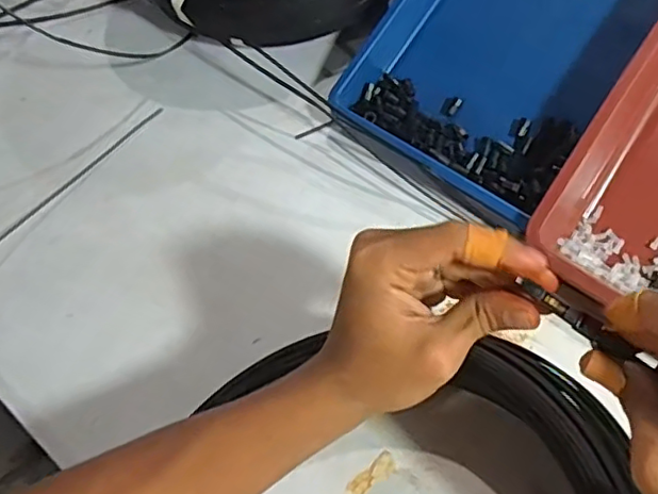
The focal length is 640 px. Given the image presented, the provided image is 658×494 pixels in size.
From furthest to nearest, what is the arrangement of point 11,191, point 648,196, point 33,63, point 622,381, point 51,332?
1. point 33,63
2. point 11,191
3. point 51,332
4. point 648,196
5. point 622,381

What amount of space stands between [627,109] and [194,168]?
37.8 centimetres

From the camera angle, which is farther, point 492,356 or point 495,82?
point 495,82

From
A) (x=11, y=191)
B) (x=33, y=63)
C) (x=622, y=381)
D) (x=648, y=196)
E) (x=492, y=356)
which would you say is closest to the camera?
(x=622, y=381)

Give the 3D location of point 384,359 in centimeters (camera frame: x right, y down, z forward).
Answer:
(2.8, 5.2, 30.7)

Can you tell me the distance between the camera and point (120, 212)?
1.915 ft

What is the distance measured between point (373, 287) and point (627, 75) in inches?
11.43

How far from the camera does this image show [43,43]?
74.4 centimetres

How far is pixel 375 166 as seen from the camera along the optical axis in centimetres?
57.8

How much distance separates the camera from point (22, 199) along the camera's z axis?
0.605 meters

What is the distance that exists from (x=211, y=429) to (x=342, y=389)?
0.221ft

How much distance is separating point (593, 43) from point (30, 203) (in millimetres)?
510

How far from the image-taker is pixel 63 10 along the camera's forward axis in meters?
0.753

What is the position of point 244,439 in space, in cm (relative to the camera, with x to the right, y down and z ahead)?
(-3.8, 9.2, 33.2)

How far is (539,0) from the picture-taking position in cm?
54.2

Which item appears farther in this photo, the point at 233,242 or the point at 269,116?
the point at 269,116

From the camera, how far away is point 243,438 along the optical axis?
0.332m

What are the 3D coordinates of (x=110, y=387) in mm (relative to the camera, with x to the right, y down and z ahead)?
(-152, 98, 502)

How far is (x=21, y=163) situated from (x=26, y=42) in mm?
191

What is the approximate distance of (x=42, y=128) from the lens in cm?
65.3

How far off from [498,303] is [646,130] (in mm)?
273

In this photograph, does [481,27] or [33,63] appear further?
[33,63]

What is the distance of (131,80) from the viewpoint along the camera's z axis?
2.250 ft
